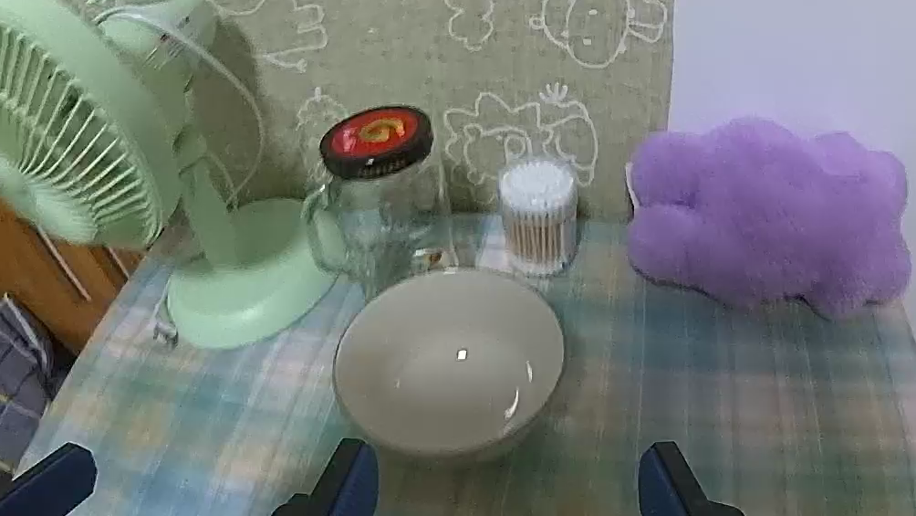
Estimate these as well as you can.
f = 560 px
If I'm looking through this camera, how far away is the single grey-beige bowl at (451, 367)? I'd estimate 0.346 m.
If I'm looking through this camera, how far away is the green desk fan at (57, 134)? I'd estimate 0.214 m.
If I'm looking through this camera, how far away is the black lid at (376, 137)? I'd estimate 0.326 m.
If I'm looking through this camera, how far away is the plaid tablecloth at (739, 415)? I'd estimate 0.336 m.
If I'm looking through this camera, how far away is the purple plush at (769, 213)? I'd estimate 0.346 m.
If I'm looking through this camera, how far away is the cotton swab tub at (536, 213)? I'd estimate 0.385 m.
